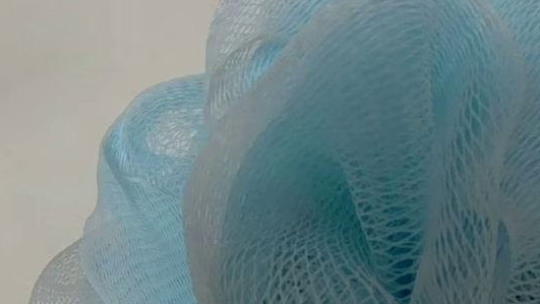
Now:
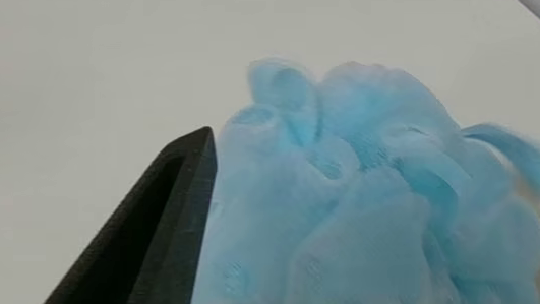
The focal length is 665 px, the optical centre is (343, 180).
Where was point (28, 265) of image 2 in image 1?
[59, 199]
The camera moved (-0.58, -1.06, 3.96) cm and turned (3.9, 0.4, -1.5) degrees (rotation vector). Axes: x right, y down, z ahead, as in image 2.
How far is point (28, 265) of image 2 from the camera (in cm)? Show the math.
Match in image 1: (59, 199)
Lens distortion: small
Without the rotation = (59, 199) rotated by (-3.9, -0.4, 1.5) degrees = (51, 237)
Parallax in y = 237 - 265 = -28 px
Pixels from centre = 237 - 180 = 57 px
Depth = (focal length × move down - pixels from centre × move ahead) / parallax = (665 × (-1.06) - 57 × 3.96) / (-28) = (-704.9 - 225.72) / (-28) = -930.62 / (-28) = 33.2 cm
